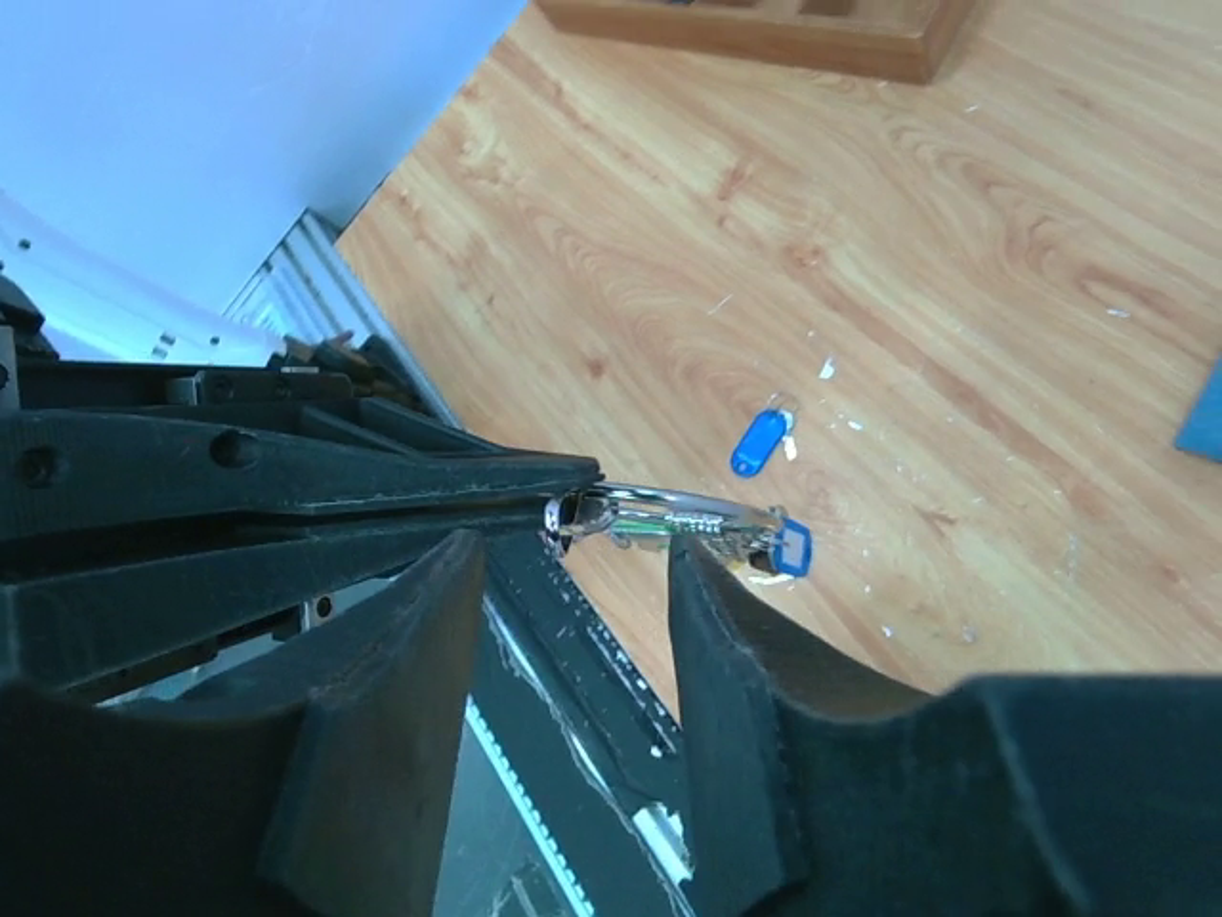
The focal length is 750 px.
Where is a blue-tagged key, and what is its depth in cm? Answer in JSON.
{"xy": [770, 428], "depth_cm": 48.6}
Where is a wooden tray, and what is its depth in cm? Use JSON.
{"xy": [888, 39], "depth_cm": 46.6}
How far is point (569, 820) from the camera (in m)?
0.490
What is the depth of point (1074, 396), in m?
0.409
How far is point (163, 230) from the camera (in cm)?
71.9
